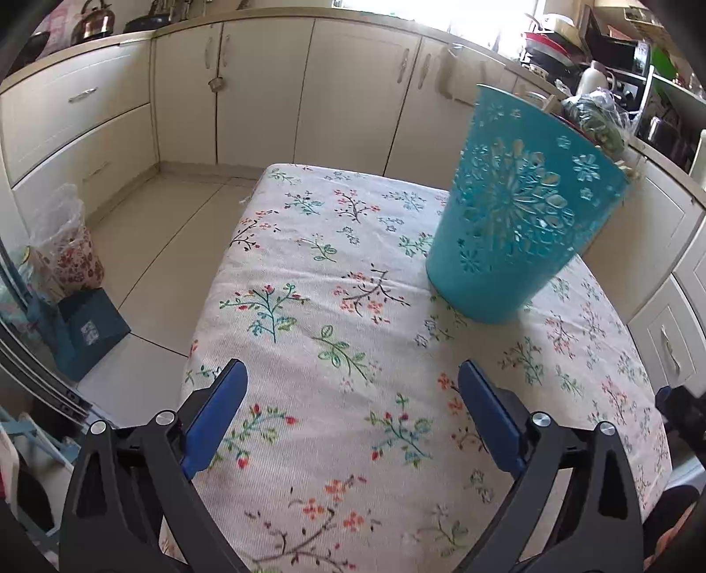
Measured from the camera, the floral tablecloth at (335, 318) is 0.176 m away.
The camera sees the turquoise cut-out basket at (521, 211) at a depth of 0.131 m.
The nearer to the camera, of pixel (168, 360) and pixel (301, 189), is pixel (301, 189).
The 3D distance between the turquoise cut-out basket at (521, 211) and the floral tablecloth at (335, 318) comes to 0.134 m.
Pixel (461, 301) has a depth from the camera of 0.198 m.
The distance from pixel (301, 189) to pixel (384, 352) is 0.194 m.
